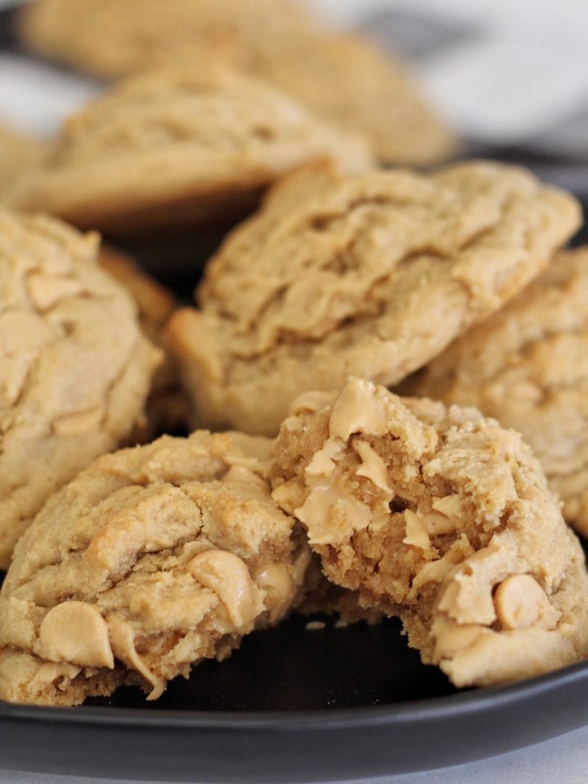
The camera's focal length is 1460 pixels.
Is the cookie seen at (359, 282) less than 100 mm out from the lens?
no

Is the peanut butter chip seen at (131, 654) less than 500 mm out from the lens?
yes

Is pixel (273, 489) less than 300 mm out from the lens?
yes

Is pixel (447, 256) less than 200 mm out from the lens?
no

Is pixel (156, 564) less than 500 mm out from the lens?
yes

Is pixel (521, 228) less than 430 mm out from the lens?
yes

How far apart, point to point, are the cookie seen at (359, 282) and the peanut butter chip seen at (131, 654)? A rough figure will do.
75 mm

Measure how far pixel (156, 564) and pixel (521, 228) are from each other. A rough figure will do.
84 mm

